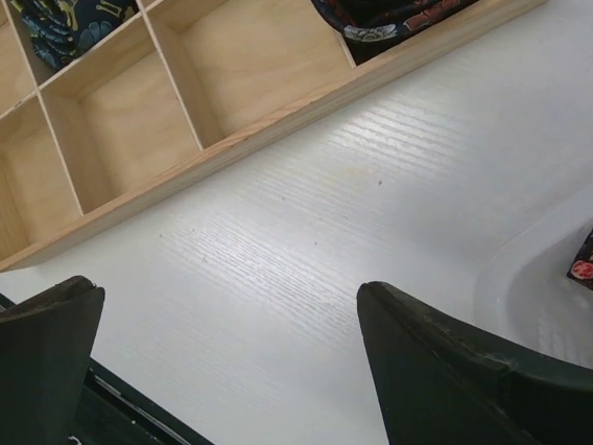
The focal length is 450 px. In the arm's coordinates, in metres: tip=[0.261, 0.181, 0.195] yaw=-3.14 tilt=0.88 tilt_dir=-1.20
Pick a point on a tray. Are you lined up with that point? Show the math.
Tray: at (224, 67)
Where the gripper would land, going straight down: (335, 237)
Offset right in the picture ≈ -0.086 m
Offset up in the picture ≈ 0.125 m
Picture right, in the arm's axes = (cos(yaw), sin(yaw)) = (cos(-3.14), sin(-3.14)) = (-1.000, -0.002)
Picture up, in the arm's axes = (-sin(yaw), cos(yaw)) = (0.002, -1.000)
Move = offset right · picture right + offset up · picture up = -0.086 · (-1.000, -0.002) + 0.125 · (0.002, -1.000) = (0.086, -0.125) m
Target = tip + move = (0.261, 0.181) + (0.086, -0.125) = (0.347, 0.056) m
Distance to move = √(0.086² + (-0.125)²) = 0.152 m
Lined up (within 0.02 m)? 0.152 ≥ 0.02, so no
